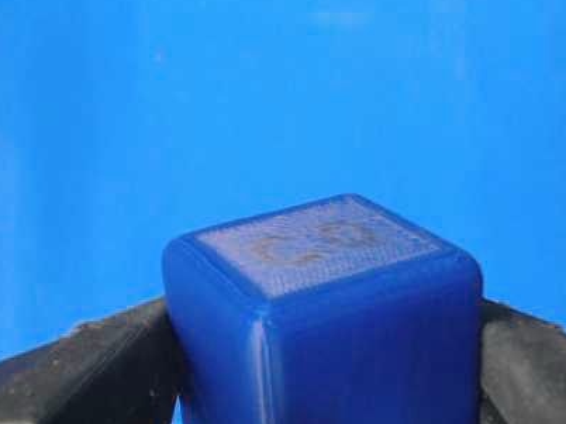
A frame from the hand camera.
What's the distance to the blue block at [323, 352] from the camera position in cm? Answer in a sentence. (Use 'none' if it's out of view.)
=> That's 11.7 cm.
Check if the point at [147, 137] is closer to camera than the point at [238, 326].
=> no
